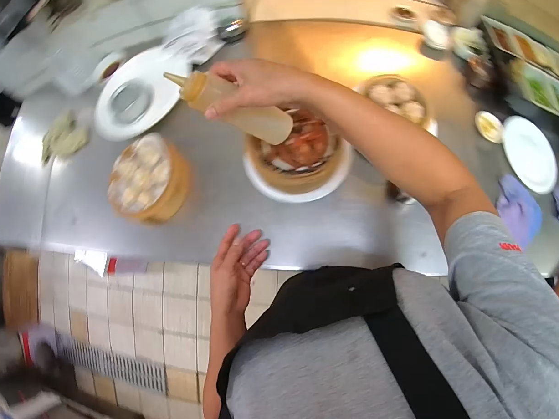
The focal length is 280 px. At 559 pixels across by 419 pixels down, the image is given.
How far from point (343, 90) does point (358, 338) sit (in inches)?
9.48

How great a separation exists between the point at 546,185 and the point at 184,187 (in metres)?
0.803

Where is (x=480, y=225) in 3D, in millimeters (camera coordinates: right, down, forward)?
(186, 9, 212)

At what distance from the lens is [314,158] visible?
1.409 feet

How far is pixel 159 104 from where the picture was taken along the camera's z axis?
584 millimetres

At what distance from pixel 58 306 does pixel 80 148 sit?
63.61 inches

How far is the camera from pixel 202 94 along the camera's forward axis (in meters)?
0.285

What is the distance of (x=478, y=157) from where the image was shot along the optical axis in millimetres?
501

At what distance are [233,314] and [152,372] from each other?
53.54 inches

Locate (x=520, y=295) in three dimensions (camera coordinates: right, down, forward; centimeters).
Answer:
(18.2, 5.8, 14.5)

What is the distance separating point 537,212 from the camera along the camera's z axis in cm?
41.9

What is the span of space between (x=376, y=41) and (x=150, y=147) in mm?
2441

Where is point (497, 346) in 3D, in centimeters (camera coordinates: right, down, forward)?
(14.9, 8.8, 12.9)

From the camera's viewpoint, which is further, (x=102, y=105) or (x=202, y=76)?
(x=102, y=105)

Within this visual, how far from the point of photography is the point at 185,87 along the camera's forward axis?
28.6 cm

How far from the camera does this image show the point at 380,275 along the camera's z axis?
0.263 meters

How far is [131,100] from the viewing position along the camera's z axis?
0.554 m

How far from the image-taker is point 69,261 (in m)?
1.525

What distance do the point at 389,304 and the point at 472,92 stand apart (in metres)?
0.621
